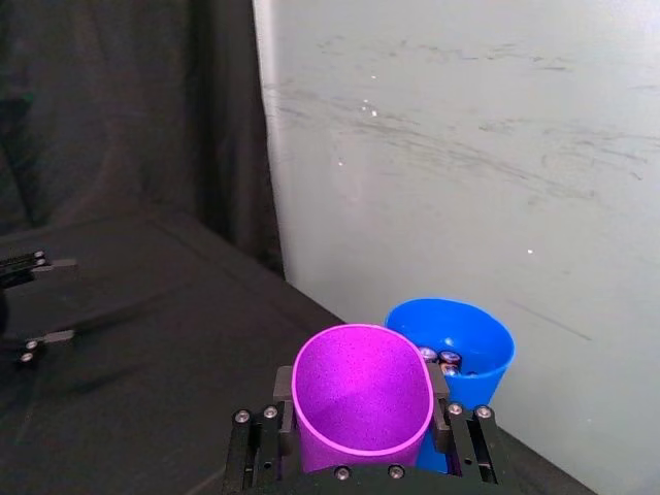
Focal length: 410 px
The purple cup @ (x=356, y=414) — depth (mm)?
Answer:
~174 mm
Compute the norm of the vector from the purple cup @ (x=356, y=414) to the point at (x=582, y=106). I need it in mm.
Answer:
~468 mm
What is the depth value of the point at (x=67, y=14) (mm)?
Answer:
~631 mm
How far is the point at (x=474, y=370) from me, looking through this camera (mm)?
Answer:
~218 mm
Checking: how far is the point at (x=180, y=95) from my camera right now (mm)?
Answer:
~759 mm
